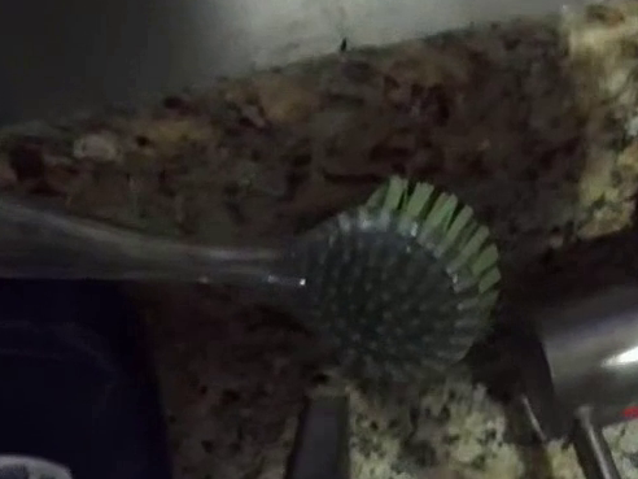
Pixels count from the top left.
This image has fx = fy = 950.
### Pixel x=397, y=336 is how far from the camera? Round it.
30 cm.

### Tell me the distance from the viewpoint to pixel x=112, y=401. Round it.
28 cm.

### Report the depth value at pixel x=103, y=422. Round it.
27 cm.

